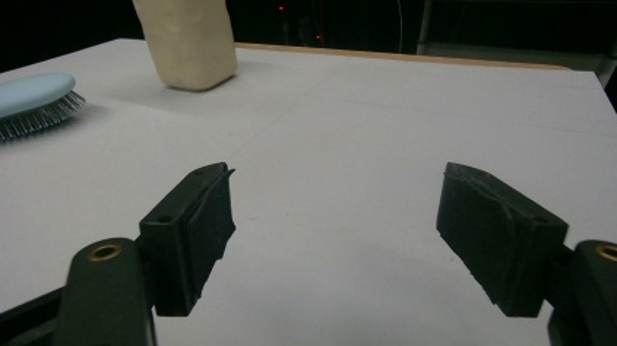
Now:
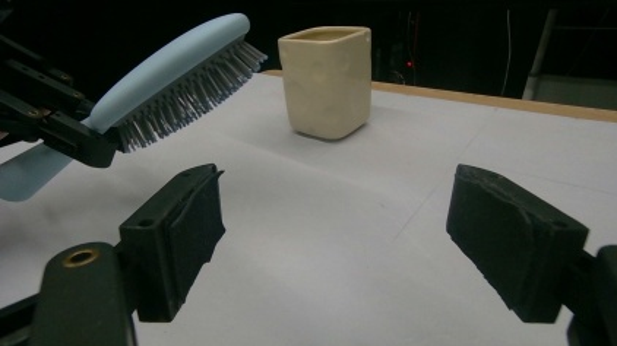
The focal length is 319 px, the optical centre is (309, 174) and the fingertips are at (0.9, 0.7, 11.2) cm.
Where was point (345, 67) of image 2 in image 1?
[198, 17]
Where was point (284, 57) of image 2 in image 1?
[139, 10]
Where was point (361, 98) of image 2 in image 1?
[223, 49]
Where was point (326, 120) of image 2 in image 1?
[190, 70]
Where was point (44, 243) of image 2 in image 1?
out of view
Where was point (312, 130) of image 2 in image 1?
[179, 82]
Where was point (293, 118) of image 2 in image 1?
[161, 73]
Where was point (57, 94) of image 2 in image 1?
out of view
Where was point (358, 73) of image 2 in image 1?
[215, 24]
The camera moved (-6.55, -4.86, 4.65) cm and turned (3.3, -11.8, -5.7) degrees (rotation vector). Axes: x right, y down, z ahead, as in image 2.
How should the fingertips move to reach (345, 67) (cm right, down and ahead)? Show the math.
Same point in image 1: (198, 17)
Lens distortion: small
Corrected for the turn = (198, 17) rotated by (-3.3, 11.8, 5.7) degrees = (283, 39)
Disparity in x = 283 − 345 = -62 px
Pixels from centre = 283 − 309 = -26 px
Depth = (focal length × move right − pixels from centre × move ahead) / disparity = (319 × (-6.55) − (-26) × 4.65) / (-62) = (-2089.45 − (-120.9)) / (-62) = -1968.55 / (-62) = 31.8 cm
Right of the camera = (x − centre x) × depth / focal length = (345 − 309) × 31.8 / 319 = 3.6 cm
Down from the camera = (y − centre y) × depth / focal length = (67 − 174) × 31.8 / 319 = -10.7 cm
From the fingertips = (right, down, depth) − fingertips = (3.6, -10.7, 31.8) − (0.9, 0.7, 11.2) = (2.7, -11.4, 20.6) cm
Between the fingers? no
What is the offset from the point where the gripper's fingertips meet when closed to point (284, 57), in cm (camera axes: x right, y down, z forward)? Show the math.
Same point in image 1: (139, 10)
Lens distortion: small
Corrected for the turn = (139, 10) rotated by (-3.3, 11.8, 5.7) degrees = (233, 33)
Disparity in x = 233 − 284 = -51 px
Pixels from centre = 233 − 309 = -76 px
Depth = (focal length × move right − pixels from centre × move ahead) / disparity = (319 × (-6.55) − (-76) × 4.65) / (-51) = (-2089.45 − (-353.4)) / (-51) = -1736.05 / (-51) = 34.0 cm
Right of the camera = (x − centre x) × depth / focal length = (284 − 309) × 34.0 / 319 = -2.7 cm
Down from the camera = (y − centre y) × depth / focal length = (57 − 174) × 34.0 / 319 = -12.5 cm
From the fingertips = (right, down, depth) − fingertips = (-2.7, -12.5, 34.0) − (0.9, 0.7, 11.2) = (-3.6, -13.2, 22.8) cm
Between the fingers? no
